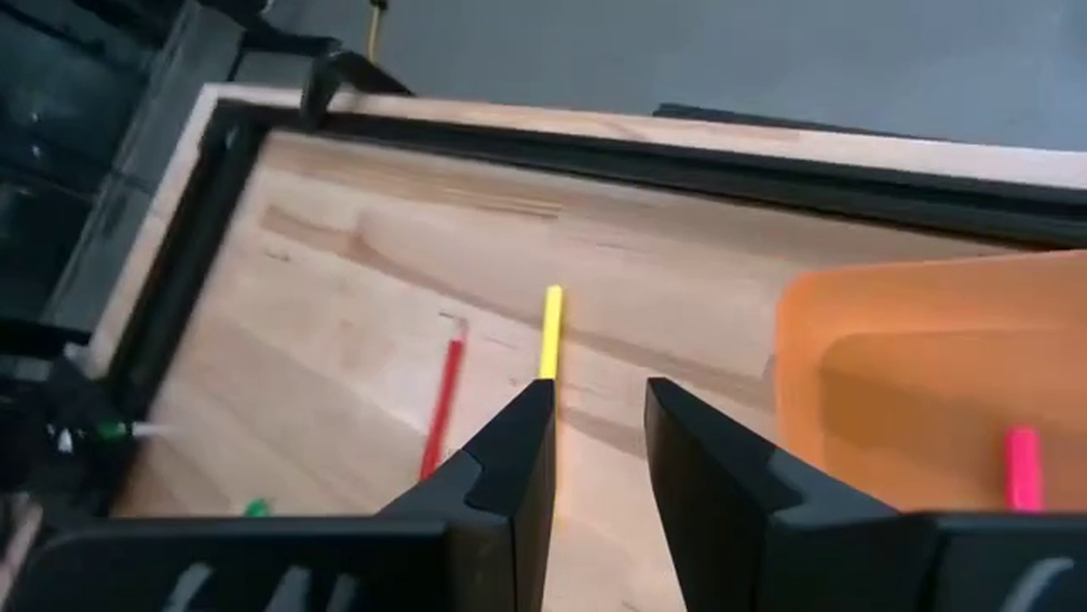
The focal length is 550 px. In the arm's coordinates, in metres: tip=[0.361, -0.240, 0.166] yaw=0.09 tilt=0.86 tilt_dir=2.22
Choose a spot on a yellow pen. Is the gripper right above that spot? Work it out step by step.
Yellow pen: at (551, 332)
Going straight down, the gripper lands at: (778, 457)
Error right in the picture ≈ -0.116 m
Error up in the picture ≈ 0.075 m
Picture right, in the arm's axes = (cos(yaw), sin(yaw)) = (cos(0.09), sin(0.09)) = (0.996, 0.090)
Picture up, in the arm's axes = (-sin(yaw), cos(yaw)) = (-0.090, 0.996)
Move = error right × picture right + error up × picture up = -0.116 × (0.996, 0.090) + 0.075 × (-0.090, 0.996) = (-0.122, 0.064) m
Goal = tip + move = (0.361, -0.240) + (-0.122, 0.064) = (0.239, -0.176) m
Length of the move = √((-0.122)² + 0.064²) = 0.138 m
Lined up (within 0.02 m)? 0.138 ≥ 0.02, so no
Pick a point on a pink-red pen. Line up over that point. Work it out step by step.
Pink-red pen: at (1023, 468)
Going straight down, the gripper lands at: (778, 457)
Error right in the picture ≈ 0.086 m
Error up in the picture ≈ -0.008 m
Picture right, in the arm's axes = (cos(yaw), sin(yaw)) = (cos(0.09), sin(0.09)) = (0.996, 0.090)
Picture up, in the arm's axes = (-sin(yaw), cos(yaw)) = (-0.090, 0.996)
Move = error right × picture right + error up × picture up = 0.086 × (0.996, 0.090) + (-0.008) × (-0.090, 0.996) = (0.086, 0.000) m
Goal = tip + move = (0.361, -0.240) + (0.086, 0.000) = (0.447, -0.240) m
Length of the move = √(0.086² + 0.000²) = 0.086 m
Lined up before moving (within 0.02 m)? 0.086 ≥ 0.02, so no
